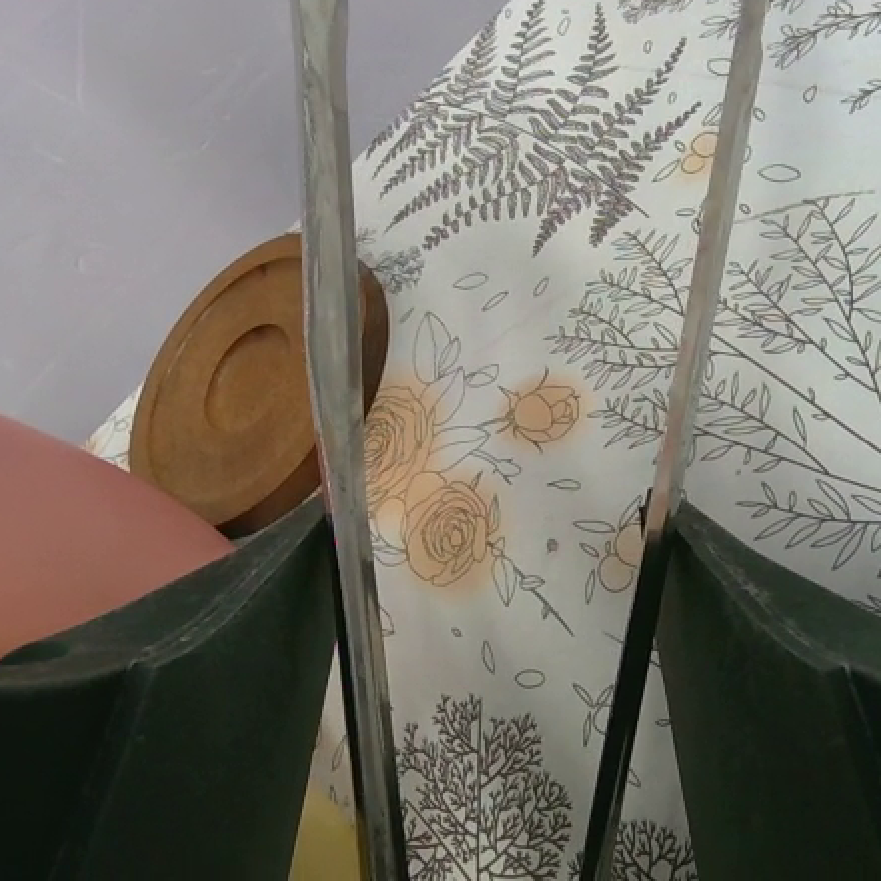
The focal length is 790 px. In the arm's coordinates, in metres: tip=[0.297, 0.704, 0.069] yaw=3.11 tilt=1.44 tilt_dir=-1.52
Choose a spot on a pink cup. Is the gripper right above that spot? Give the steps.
Pink cup: pixel (6, 536)
Where the gripper would land: (584, 569)
Offset right in the picture ~ -0.087 m
Offset up in the picture ~ -0.002 m
Picture right, in the arm's axes = (cos(yaw), sin(yaw)) = (cos(3.11), sin(3.11)) = (-1.000, 0.032)
Picture up, in the arm's axes = (-sin(yaw), cos(yaw)) = (-0.032, -1.000)
Move = offset right * picture right + offset up * picture up = -0.087 * (-1.000, 0.032) + (-0.002) * (-0.032, -1.000) = (0.087, -0.001) m
Target = tip + move = (0.297, 0.704) + (0.087, -0.001) = (0.384, 0.703) m
Length of the move = sqrt(0.087**2 + (-0.001)**2) = 0.087 m
Lined up (within 0.02 m)? 0.087 >= 0.02, so no
